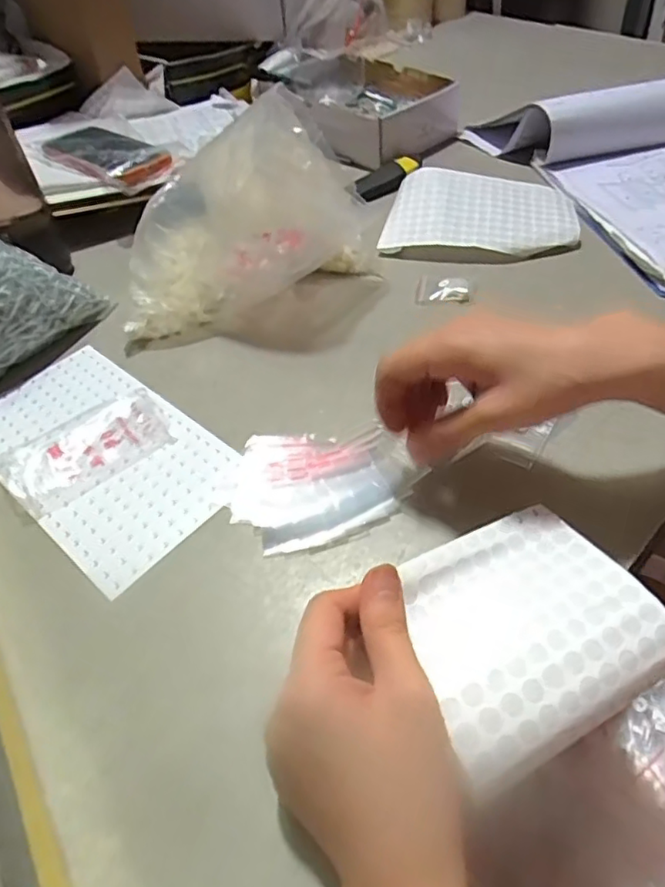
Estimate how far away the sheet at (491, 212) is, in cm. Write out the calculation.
Opposite edges: (384, 223), (581, 228)
True size ≈ 20.7 cm
Size in pixels = sqrt((581 - 384)^2 + (228 - 223)^2) = 197 px
Focal length ≈ 590 px
Distance = focal length * true size / size in pixels = 590 * 20.7 / 197 = 62.0 cm
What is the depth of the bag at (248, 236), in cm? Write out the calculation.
Opposite edges: (127, 320), (368, 224)
True size ≈ 23.4 cm
Size in pixels = sqrt((368 - 127)^2 + (320 - 224)^2) = 259 px
Distance = focal length * true size / size in pixels = 590 * 23.4 / 259 = 53.3 cm
